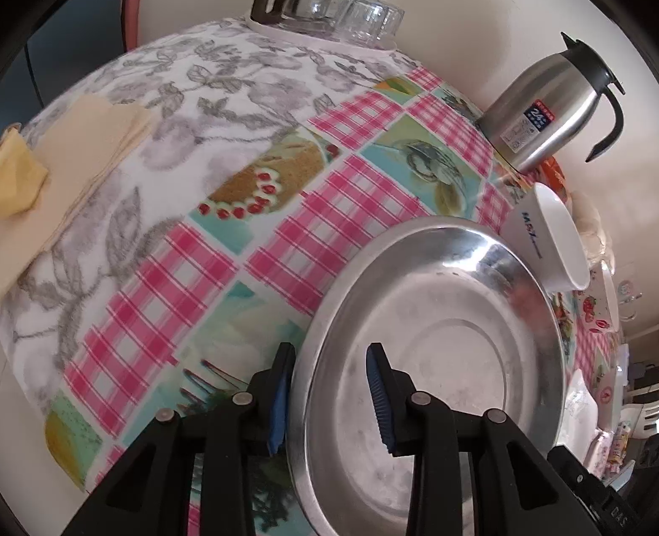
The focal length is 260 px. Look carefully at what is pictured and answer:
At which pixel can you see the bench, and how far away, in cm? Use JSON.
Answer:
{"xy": [329, 229], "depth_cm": 16.2}

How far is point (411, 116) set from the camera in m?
0.25

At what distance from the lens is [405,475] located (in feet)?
0.37

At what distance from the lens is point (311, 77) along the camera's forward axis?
231 millimetres

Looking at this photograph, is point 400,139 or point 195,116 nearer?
point 195,116

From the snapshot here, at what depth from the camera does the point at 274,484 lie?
98mm

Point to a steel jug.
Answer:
(545,107)

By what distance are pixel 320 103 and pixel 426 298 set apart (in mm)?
199

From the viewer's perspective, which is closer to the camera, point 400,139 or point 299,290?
point 299,290

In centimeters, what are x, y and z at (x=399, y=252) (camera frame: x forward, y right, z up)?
(14.0, 3.9, 0.9)

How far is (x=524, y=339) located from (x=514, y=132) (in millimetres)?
307

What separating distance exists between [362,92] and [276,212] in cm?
20.1

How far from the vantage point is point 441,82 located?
354mm

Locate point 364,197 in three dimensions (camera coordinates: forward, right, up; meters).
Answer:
(0.181, 0.025, 0.051)

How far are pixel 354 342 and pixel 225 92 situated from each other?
0.784ft

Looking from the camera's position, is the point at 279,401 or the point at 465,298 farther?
the point at 465,298

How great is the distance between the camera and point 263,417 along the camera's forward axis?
0.217 feet

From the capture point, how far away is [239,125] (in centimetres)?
17.4

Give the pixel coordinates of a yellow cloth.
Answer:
(12, 179)

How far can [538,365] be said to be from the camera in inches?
6.37
